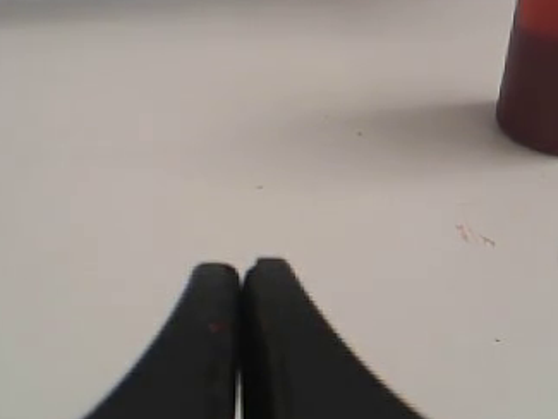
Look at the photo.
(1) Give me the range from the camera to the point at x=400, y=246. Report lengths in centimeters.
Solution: 42.8
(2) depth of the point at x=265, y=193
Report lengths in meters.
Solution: 0.460
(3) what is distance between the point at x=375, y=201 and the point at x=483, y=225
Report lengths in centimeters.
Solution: 5.6
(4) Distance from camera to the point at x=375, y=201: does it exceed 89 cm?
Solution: nope
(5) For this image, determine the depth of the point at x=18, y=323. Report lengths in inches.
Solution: 14.9
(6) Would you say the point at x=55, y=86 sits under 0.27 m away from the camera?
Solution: nope
